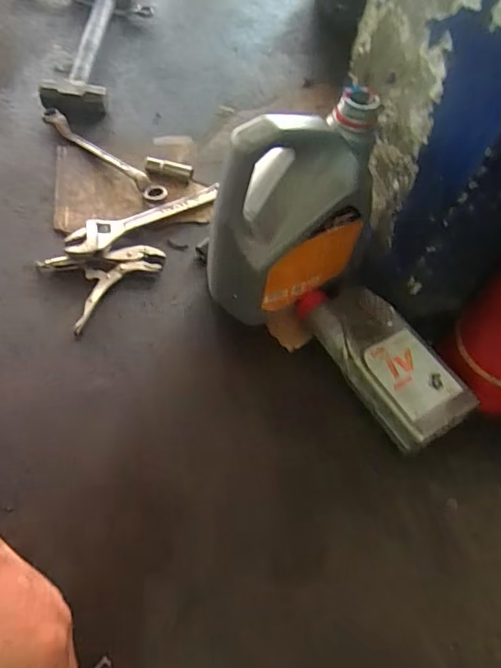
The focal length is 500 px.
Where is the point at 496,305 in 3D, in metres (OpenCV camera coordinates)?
(0.266, -0.032, 0.548)

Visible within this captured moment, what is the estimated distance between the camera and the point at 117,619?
49.6 cm

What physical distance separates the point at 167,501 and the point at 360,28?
613 mm

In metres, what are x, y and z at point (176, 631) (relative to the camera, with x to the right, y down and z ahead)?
(-0.074, 0.291, 0.502)

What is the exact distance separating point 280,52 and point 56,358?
2.644 ft

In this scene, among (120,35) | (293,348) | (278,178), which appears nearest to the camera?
(278,178)

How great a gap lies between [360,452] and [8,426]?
1.337ft

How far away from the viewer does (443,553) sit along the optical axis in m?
0.560

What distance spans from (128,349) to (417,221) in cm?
38.6

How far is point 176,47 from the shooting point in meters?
1.001

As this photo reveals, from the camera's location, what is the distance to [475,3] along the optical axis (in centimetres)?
42.3

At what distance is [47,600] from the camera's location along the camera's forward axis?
0.317m

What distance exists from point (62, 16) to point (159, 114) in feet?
1.315

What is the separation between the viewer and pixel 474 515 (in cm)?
57.9

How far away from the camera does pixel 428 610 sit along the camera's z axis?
0.539 m

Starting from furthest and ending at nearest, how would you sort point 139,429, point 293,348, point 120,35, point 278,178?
point 120,35
point 293,348
point 139,429
point 278,178

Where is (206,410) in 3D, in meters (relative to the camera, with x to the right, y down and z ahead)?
(-0.054, 0.092, 0.604)

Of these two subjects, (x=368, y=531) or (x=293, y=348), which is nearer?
(x=368, y=531)

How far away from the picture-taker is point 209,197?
781 millimetres

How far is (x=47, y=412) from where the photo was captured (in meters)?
0.581

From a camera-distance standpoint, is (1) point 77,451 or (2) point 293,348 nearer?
(1) point 77,451

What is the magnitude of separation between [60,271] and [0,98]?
438 millimetres
